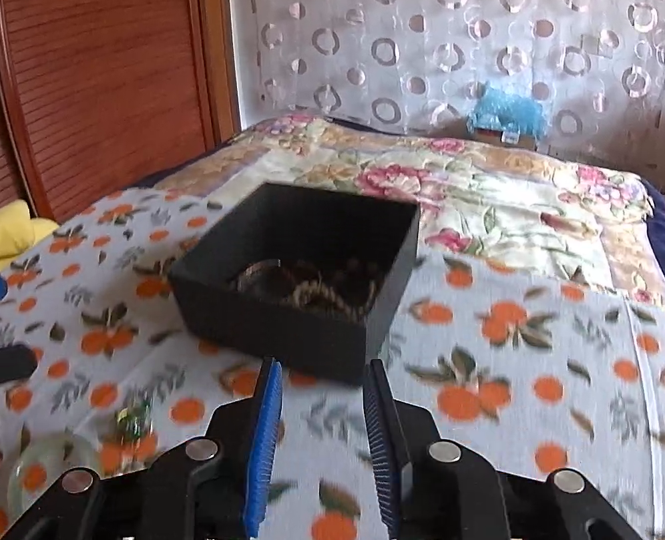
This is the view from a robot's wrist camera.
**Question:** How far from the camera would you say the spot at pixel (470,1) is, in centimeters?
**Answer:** Depth: 154.5cm.

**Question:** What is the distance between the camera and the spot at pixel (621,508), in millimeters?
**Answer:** About 148mm.

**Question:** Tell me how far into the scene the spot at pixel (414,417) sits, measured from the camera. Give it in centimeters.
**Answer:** That's 9.6cm.

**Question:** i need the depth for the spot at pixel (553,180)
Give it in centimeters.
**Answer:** Roughly 111.5cm.

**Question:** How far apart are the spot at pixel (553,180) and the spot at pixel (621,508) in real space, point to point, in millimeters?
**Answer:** I get 1171mm.

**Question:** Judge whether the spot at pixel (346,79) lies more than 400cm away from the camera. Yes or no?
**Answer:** No.

